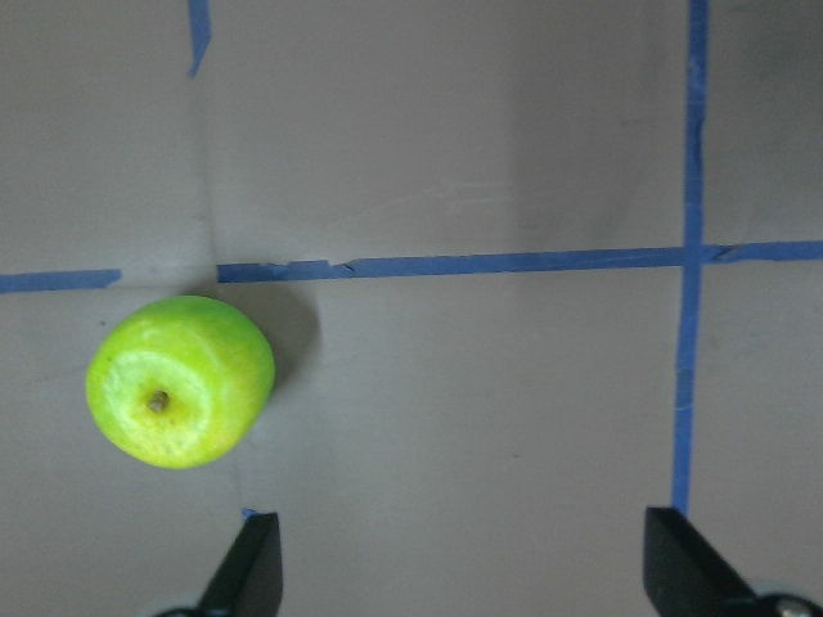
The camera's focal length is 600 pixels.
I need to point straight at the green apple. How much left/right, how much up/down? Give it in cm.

11.6 left and 1.4 up

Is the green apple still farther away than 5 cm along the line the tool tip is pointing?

yep

